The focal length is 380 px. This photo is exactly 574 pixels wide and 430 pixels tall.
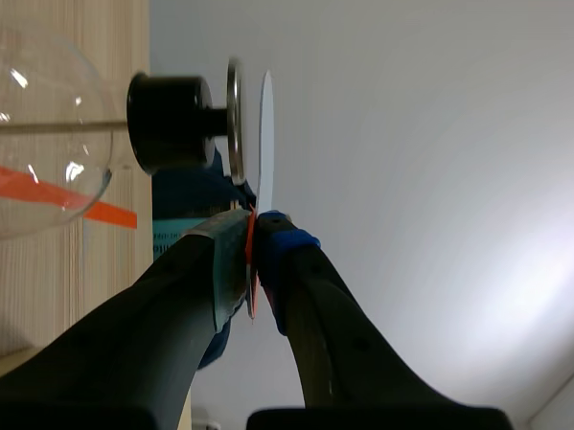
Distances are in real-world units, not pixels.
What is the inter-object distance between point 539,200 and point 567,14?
563mm

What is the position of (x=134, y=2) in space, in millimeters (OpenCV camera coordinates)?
(-195, -272, 475)

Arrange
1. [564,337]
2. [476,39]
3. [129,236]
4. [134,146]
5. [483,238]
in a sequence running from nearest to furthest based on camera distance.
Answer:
[134,146] < [129,236] < [476,39] < [483,238] < [564,337]

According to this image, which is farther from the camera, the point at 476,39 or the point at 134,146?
the point at 476,39

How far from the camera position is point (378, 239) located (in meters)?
1.285

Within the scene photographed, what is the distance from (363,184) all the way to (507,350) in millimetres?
1264

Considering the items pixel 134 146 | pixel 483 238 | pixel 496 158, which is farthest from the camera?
pixel 483 238

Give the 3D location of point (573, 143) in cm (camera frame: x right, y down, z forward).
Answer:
(84.3, -21.2, 108.4)

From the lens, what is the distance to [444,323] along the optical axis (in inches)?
63.06

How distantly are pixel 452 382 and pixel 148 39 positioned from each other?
209.0 centimetres

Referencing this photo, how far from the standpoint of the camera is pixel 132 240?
44.5 centimetres

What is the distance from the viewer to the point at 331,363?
0.210 ft

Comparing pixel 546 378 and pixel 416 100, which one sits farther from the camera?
pixel 546 378

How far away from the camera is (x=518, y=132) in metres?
1.058

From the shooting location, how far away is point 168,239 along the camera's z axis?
58.3cm

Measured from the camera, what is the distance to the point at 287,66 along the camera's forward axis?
921 millimetres

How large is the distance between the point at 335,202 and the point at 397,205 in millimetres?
200

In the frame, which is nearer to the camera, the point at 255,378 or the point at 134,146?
the point at 134,146

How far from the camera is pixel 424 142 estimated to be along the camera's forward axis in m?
1.064

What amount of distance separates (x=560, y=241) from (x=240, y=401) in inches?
64.06

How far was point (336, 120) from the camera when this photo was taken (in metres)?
1.013

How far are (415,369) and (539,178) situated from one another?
1.118 meters

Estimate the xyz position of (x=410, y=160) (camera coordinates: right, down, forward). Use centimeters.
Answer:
(36.3, -16.0, 109.8)
